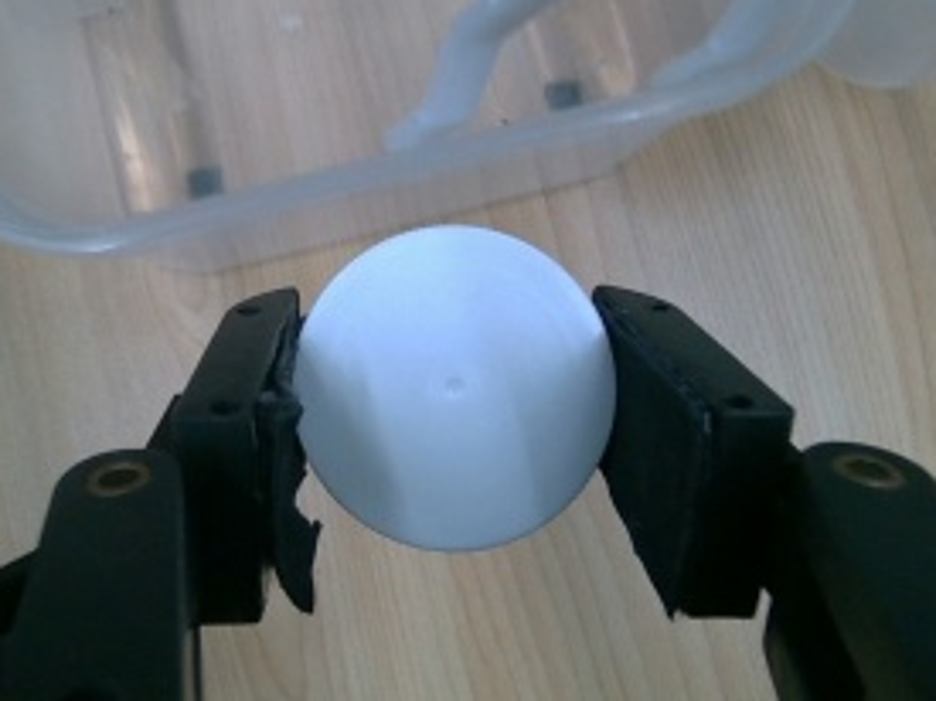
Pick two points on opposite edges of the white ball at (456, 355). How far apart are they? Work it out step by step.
Real size ≈ 3.9 cm
Opposite edges: (456, 226), (456, 549)
Apparent size = 549 - 226 = 323 px
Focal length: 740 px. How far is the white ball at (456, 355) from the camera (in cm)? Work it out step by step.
Depth = focal length × real size / apparent size = 740 × 3.9 / 323 = 8.9 cm
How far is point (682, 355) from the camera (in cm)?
8.1
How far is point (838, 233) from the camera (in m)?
0.241
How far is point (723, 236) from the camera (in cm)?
24.1
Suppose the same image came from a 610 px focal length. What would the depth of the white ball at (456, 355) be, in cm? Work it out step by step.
Depth = focal length × real size / apparent size = 610 × 3.9 / 323 = 7.4 cm
